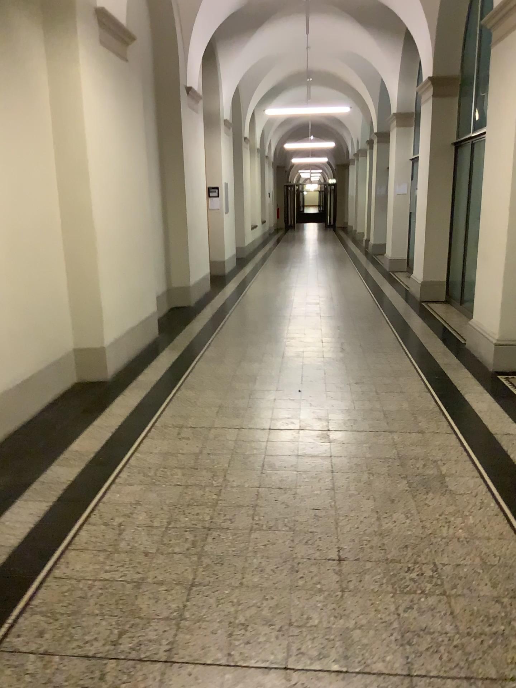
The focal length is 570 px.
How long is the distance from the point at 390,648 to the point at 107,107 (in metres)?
4.50

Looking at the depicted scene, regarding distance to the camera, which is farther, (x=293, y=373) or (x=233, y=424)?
(x=293, y=373)

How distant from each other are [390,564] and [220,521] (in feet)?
2.66

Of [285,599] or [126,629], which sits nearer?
[126,629]

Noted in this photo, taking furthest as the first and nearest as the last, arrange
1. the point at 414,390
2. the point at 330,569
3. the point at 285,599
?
the point at 414,390 → the point at 330,569 → the point at 285,599

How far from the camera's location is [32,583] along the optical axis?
2.32 m

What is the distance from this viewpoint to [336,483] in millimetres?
3092

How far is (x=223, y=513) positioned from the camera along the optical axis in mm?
2816

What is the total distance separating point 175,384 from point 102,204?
163cm

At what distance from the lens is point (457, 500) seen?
9.53 ft

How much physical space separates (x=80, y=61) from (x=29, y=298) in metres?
1.93

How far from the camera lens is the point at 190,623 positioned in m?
2.09

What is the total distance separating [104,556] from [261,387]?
7.63 feet

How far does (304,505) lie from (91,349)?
2686 mm

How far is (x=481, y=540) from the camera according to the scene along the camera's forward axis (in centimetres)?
258

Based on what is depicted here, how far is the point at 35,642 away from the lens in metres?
2.02

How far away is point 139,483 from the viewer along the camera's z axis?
3.12 metres

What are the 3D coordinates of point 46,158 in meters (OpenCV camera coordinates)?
(-1.59, -1.34, 4.32)

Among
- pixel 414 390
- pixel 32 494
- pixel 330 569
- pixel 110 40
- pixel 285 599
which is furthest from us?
pixel 110 40

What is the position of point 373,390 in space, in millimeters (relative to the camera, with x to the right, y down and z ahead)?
(926, 423, 4547)

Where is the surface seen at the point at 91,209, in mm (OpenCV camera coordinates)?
(-1351, -1035, 4676)

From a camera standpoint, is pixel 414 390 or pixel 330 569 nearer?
pixel 330 569

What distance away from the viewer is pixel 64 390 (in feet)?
15.4
